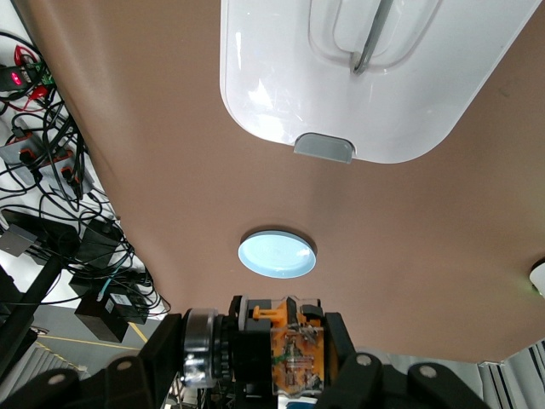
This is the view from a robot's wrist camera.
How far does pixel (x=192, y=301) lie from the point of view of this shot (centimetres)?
105.4 centimetres
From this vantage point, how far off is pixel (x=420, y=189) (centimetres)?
58.7 centimetres
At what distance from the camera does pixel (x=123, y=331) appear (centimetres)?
110.6 centimetres
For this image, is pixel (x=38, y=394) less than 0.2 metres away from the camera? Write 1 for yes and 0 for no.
1
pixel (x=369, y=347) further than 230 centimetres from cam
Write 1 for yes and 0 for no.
0
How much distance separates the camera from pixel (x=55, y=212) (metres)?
0.780 metres
